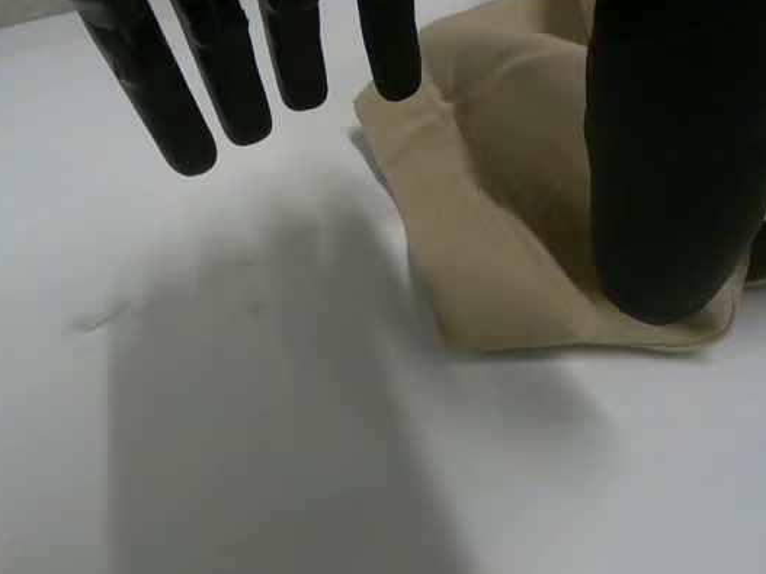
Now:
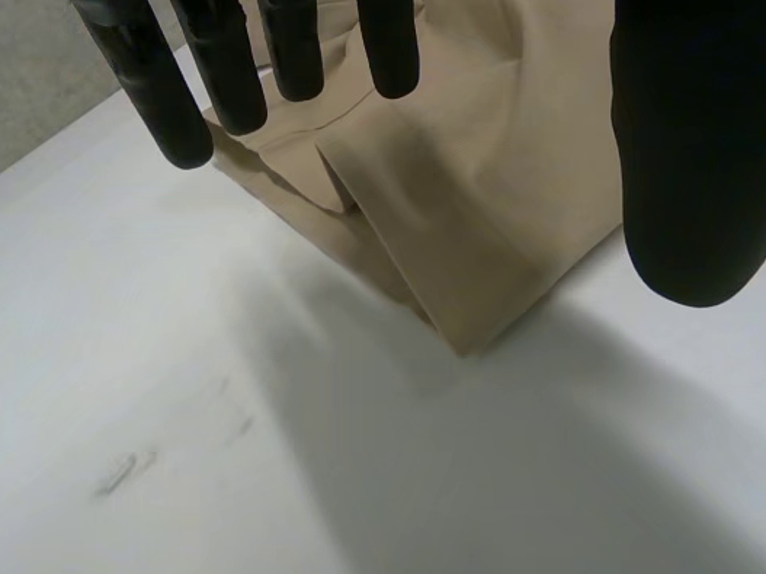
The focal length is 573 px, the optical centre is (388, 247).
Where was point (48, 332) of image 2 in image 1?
[62, 168]
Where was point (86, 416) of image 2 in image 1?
[84, 253]
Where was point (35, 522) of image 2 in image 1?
[3, 332]
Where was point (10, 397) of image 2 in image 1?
[5, 214]
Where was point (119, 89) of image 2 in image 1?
out of view
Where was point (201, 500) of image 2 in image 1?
[190, 362]
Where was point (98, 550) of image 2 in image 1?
[65, 376]
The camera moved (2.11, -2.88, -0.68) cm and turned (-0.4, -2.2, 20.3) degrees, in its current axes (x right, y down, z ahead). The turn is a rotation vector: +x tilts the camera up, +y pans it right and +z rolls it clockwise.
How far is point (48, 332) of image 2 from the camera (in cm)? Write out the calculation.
In image 1: (62, 168)
Lens distortion: small
Without the rotation = (62, 168) rotated by (0.4, 2.2, -20.3) degrees = (82, 278)
Parallax in y = 278 - 332 = -54 px
Pixels from centre = 278 - 247 = 31 px
Depth = (focal length × move down - pixels from centre × move ahead) / parallax = (573 × (-2.88) - 31 × (-0.68)) / (-54) = (-1650.24 - (-21.08)) / (-54) = -1629.16 / (-54) = 30.2 cm
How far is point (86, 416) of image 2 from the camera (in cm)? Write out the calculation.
In image 1: (84, 253)
Lens distortion: small
Without the rotation = (84, 253) rotated by (0.4, 2.2, -20.3) degrees = (131, 348)
Parallax in y = 348 - 416 = -68 px
Pixels from centre = 348 - 247 = 101 px
Depth = (focal length × move down - pixels from centre × move ahead) / parallax = (573 × (-2.88) - 101 × (-0.68)) / (-68) = (-1650.24 - (-68.68)) / (-68) = -1581.56 / (-68) = 23.3 cm
